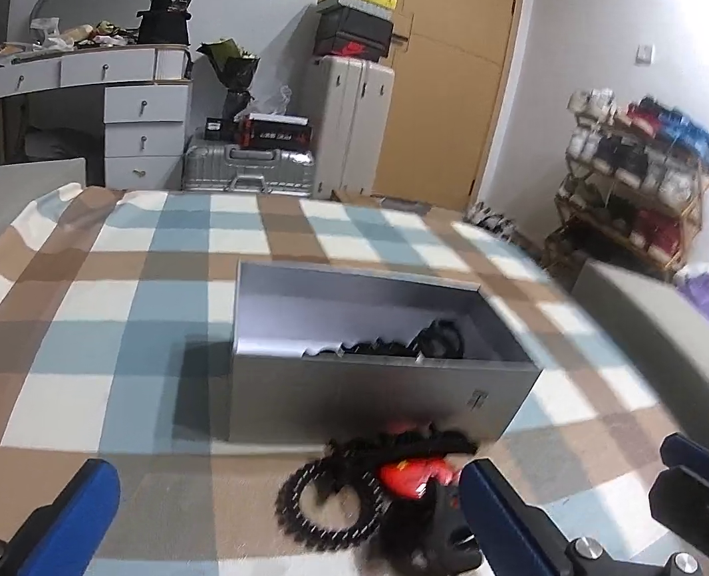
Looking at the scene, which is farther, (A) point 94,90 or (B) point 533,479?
(A) point 94,90

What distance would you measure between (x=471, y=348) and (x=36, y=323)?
340 millimetres

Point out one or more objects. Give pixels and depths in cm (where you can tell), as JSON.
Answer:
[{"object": "box lid", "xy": [687, 348]}, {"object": "open grey box", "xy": [381, 388], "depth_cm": 20.6}, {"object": "bed", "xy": [128, 321], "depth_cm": 27.6}, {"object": "black beaded ring", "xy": [331, 511]}]

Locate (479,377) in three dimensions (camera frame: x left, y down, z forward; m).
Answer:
(-0.071, 0.047, 0.218)

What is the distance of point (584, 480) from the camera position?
0.24 metres

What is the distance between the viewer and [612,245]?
58.76 inches

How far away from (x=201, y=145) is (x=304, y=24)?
983 mm

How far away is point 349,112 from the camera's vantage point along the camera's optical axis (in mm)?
1600

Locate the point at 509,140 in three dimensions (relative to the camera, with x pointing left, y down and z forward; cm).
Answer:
(-99.4, -95.0, 235.2)

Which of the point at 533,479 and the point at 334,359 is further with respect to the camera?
the point at 533,479

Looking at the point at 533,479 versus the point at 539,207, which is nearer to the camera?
the point at 533,479

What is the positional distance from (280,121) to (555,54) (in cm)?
172.1

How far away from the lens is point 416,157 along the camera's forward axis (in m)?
2.36

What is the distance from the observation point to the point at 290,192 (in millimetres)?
1497

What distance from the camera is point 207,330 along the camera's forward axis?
0.945 ft

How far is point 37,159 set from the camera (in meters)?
1.38

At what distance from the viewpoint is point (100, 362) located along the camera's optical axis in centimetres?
23.0

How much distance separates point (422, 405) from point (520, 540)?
14.9 centimetres
